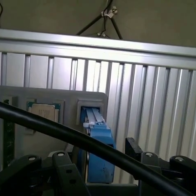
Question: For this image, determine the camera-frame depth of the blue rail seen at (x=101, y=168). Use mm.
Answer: 118 mm

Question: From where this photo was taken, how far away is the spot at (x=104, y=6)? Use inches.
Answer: 42.6 in

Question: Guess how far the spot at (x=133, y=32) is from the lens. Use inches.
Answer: 43.9 in

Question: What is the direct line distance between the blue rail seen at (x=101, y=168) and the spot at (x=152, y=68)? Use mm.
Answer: 213 mm

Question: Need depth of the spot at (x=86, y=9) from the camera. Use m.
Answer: 1.074 m

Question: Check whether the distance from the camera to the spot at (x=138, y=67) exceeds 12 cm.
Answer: yes

